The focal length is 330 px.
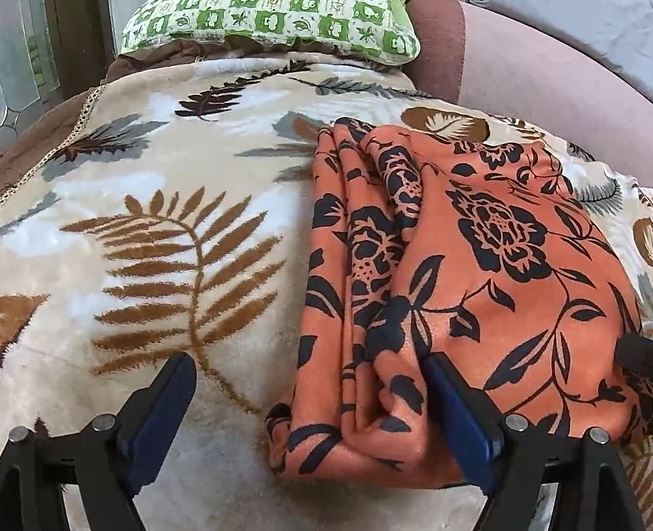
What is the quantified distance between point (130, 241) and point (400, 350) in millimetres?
178

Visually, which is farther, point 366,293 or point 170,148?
point 170,148

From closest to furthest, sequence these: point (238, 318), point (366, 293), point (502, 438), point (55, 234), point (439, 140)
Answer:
point (502, 438) → point (366, 293) → point (238, 318) → point (55, 234) → point (439, 140)

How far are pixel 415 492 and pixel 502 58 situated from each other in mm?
642

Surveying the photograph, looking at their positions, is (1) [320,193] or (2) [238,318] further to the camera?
(1) [320,193]

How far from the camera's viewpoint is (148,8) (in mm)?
381

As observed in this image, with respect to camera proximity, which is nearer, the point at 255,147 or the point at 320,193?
the point at 320,193

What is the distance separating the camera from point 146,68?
337 millimetres

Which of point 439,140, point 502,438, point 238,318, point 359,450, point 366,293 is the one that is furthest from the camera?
point 439,140

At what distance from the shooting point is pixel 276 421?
11.1 centimetres

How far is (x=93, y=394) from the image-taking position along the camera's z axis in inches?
4.51

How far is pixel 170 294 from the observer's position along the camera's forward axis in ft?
0.526

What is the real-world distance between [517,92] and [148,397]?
2.177ft

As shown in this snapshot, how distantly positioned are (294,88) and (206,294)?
32.6 centimetres

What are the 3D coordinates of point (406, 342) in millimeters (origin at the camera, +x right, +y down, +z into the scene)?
(28, 26, 108)

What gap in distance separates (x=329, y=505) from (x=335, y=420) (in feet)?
0.135

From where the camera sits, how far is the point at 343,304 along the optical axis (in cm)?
13.4

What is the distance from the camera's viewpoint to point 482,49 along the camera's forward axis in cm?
44.1

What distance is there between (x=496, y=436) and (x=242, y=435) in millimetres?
94

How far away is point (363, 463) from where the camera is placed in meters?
0.090

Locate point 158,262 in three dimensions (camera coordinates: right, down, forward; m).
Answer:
(-0.099, -0.002, 0.176)

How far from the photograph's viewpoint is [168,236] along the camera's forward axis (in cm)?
19.1

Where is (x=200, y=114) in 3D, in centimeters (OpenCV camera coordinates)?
(-14.2, -17.4, 32.6)
